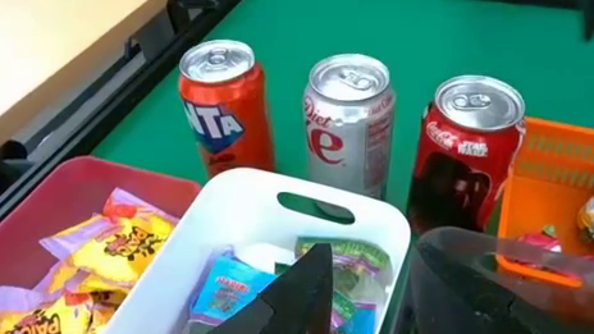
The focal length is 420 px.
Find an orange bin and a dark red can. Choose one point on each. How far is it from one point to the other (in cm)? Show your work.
Orange bin: at (569, 155), depth ~ 34.6 cm
Dark red can: at (473, 136), depth ~ 24.5 cm
Offset in the image plane ~ 11.9 cm
Depth offset = 34.6 - 24.5 = 10.1 cm
Distance = sqrt(offset in the image plane**2 + depth offset**2) = sqrt(11.9**2 + 10.1**2) = 15.6 cm
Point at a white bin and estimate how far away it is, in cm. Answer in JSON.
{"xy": [236, 214], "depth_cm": 30.2}
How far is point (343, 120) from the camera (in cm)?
27.0
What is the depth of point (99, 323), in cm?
27.3
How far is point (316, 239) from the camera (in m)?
0.30
